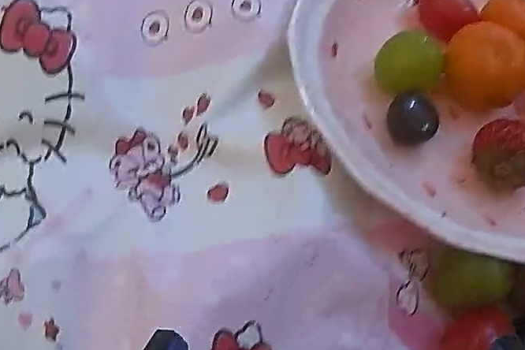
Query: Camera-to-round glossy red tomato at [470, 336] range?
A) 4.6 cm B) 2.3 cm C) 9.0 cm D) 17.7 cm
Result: D
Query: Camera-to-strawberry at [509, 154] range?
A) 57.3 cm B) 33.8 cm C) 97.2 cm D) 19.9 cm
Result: D
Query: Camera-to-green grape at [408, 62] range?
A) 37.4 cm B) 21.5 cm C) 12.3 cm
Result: B
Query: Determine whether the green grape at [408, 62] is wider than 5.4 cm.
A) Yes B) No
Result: B
